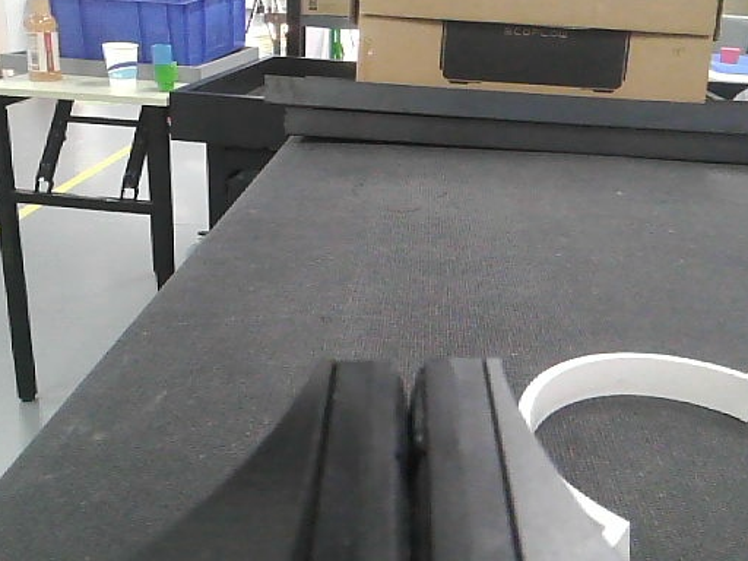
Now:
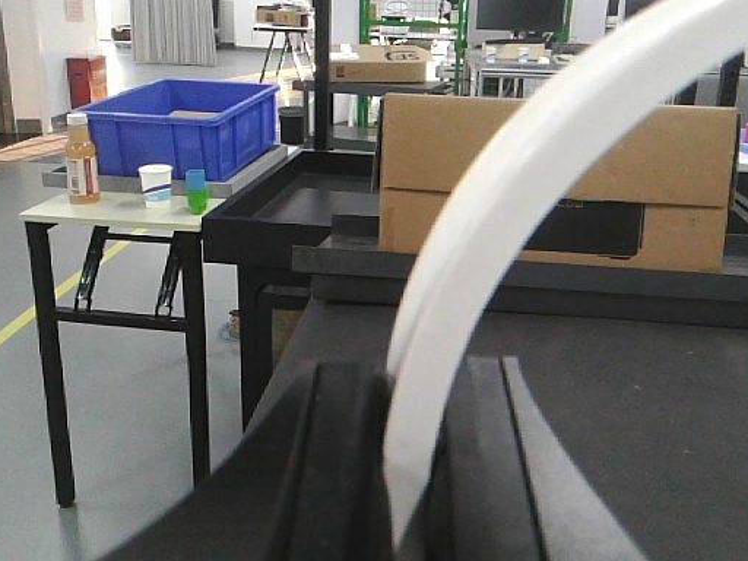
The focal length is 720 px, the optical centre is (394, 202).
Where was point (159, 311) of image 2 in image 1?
[125, 195]
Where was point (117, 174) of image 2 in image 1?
[80, 57]
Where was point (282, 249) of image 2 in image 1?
[253, 125]
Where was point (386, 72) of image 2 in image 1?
hidden
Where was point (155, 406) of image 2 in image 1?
[121, 316]
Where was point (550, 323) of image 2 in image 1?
[530, 156]
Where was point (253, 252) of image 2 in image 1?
[222, 130]
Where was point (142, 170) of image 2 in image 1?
[106, 46]
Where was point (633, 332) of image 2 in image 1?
[614, 162]
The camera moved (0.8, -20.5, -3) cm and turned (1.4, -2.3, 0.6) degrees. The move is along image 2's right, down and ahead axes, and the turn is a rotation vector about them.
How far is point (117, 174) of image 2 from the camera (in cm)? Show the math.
In image 1: (80, 57)
Lens distortion: small
With the camera's turn undone = (80, 57) rotated by (-1.4, 2.3, -0.6) degrees = (114, 81)
Parallax in y = 81 − 174 = -93 px
Pixels from centre = 81 − 202 = -121 px
Depth = (focal length × move down − pixels from centre × move ahead) ÷ parallax = (720 × (-20.5) − (-121) × (-3)) ÷ (-93) = (-14760 − 363) ÷ (-93) = -15123 ÷ (-93) = 162.6 cm
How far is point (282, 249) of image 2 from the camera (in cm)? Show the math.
In image 1: (253, 125)
Lens distortion: small
With the camera's turn undone = (253, 125) rotated by (-1.4, 2.3, -0.6) degrees = (282, 145)
Parallax in y = 145 − 249 = -104 px
Pixels from centre = 145 − 202 = -57 px
Depth = (focal length × move down − pixels from centre × move ahead) ÷ parallax = (720 × (-20.5) − (-57) × (-3)) ÷ (-104) = (-14760 − 171) ÷ (-104) = -14931 ÷ (-104) = 143.6 cm
